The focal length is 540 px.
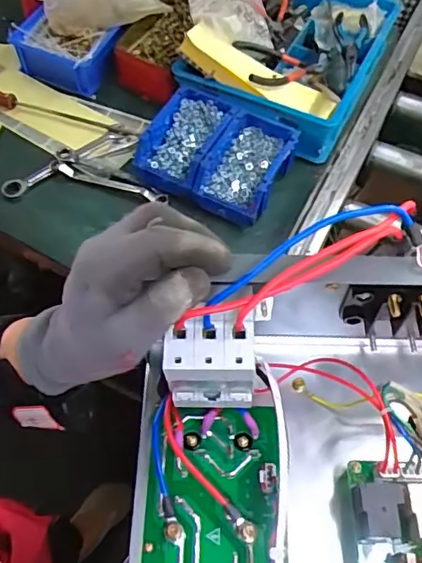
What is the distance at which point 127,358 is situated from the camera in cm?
30.5

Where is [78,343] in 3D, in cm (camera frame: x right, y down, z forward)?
(-7.9, 3.7, 31.9)

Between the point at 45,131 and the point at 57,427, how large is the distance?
1.994 ft

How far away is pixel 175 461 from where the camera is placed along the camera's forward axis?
38.2 cm

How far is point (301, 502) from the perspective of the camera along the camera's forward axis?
381 millimetres

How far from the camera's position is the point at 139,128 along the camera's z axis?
35.02 inches

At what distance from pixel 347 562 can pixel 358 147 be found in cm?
74.1

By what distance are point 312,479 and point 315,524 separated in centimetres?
3.0

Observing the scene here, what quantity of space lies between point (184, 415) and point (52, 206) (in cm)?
48.3

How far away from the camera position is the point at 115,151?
85.6 cm

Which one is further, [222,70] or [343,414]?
[222,70]

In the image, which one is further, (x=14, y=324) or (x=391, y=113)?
(x=391, y=113)

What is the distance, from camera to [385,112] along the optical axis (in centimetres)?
99.7

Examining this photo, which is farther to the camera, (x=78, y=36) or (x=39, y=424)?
(x=78, y=36)

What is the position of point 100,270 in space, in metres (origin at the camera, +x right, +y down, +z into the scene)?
(-0.063, -0.006, 0.306)

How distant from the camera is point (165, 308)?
0.980 feet

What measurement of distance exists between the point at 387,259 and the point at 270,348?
14.8 cm

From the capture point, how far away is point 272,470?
1.198 ft

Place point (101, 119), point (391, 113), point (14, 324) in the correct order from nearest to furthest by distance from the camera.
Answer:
point (14, 324) < point (101, 119) < point (391, 113)

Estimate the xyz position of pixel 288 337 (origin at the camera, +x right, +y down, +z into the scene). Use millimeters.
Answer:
(62, 45, 431)

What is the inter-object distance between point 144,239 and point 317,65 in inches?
28.60

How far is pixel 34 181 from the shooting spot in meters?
0.81

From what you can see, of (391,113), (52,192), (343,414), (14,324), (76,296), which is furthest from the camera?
(391,113)
